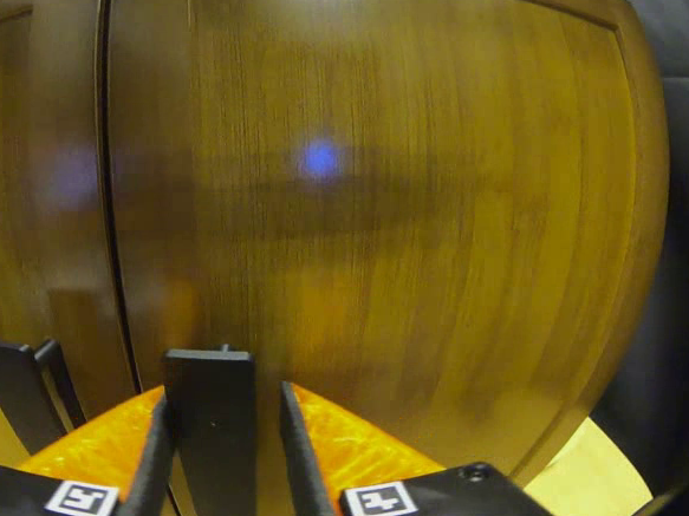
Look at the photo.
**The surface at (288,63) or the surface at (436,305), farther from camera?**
surface at (436,305)

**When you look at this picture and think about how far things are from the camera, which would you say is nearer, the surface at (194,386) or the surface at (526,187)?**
surface at (194,386)

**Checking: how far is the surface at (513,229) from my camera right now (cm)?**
14.8

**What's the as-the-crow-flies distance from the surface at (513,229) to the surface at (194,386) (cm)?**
14.0

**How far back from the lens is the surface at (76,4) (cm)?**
8.1

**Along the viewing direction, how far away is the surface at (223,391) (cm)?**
11.6

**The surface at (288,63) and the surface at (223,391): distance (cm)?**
12.7

